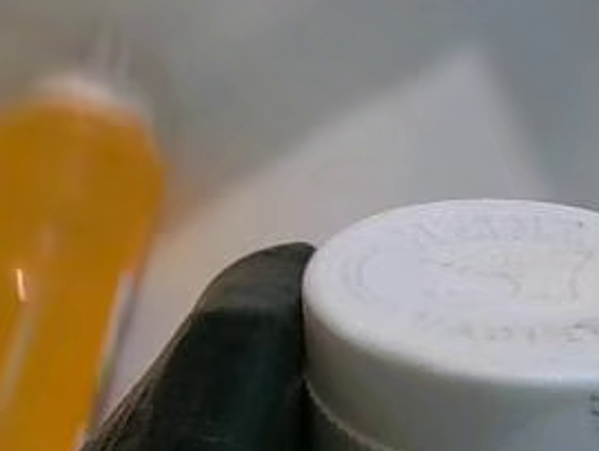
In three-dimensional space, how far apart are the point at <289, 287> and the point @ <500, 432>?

27 millimeters

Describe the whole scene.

A round white cap is in the lower right, with a dark gripper finger right beside it. A blurry orange object stands on the left. The background is out of focus, in pale and grey tones.

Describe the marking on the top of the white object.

Faint raised lettering and shapes

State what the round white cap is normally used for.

It is used to close a container.

